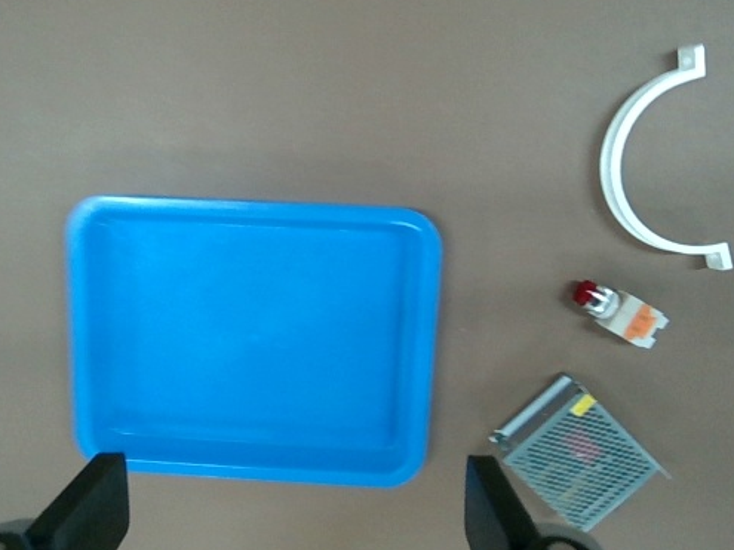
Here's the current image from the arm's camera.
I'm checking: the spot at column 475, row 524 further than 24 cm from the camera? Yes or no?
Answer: no
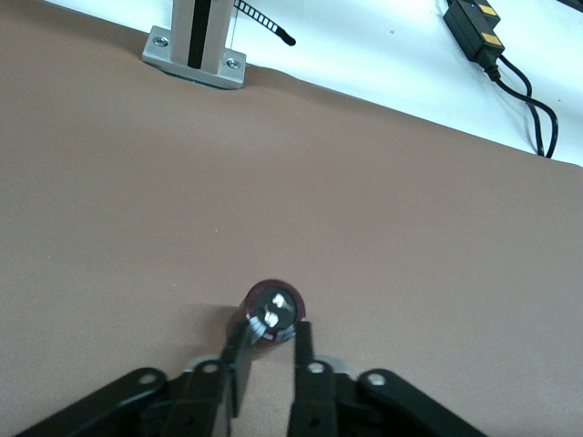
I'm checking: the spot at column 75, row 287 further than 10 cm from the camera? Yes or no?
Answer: yes
